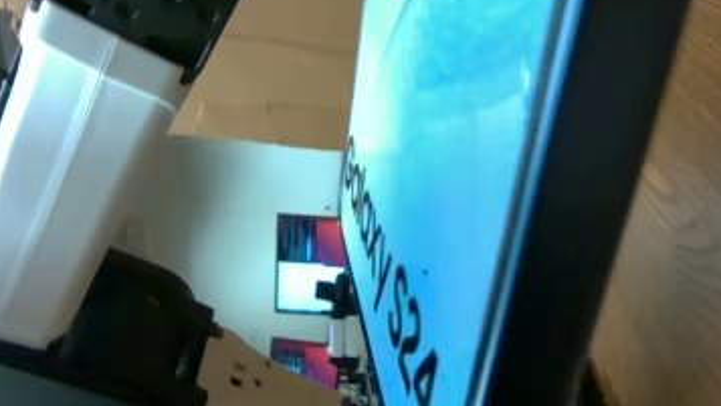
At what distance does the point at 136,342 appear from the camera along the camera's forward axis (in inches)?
14.00

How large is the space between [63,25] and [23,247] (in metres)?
0.107

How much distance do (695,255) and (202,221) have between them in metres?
3.821

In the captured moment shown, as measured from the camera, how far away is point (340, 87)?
94.4cm

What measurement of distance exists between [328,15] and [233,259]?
3.382 meters

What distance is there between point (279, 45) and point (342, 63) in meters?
0.089

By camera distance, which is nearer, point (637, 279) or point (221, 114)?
point (637, 279)

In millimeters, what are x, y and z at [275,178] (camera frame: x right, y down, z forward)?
(-491, -144, 3929)

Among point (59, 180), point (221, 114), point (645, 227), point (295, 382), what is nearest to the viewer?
point (59, 180)

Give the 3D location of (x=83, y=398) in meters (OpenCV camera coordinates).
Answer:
(-0.133, 0.095, 0.329)

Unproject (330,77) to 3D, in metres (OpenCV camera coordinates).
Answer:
(-0.041, -0.178, 0.937)

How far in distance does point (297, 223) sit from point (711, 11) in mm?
3328

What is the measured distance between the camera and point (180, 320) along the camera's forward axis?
0.380 m

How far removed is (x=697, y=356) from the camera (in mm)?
404

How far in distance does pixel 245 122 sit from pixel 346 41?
18.6cm

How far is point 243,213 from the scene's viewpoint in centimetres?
401.8

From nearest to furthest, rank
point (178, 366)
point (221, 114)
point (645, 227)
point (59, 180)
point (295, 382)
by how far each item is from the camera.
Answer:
point (59, 180) → point (178, 366) → point (295, 382) → point (645, 227) → point (221, 114)

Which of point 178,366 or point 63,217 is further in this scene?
point 178,366

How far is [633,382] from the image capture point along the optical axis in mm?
490

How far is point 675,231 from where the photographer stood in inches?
17.52

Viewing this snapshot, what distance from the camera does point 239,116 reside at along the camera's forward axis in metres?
0.950

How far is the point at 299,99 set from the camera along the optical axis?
947 millimetres
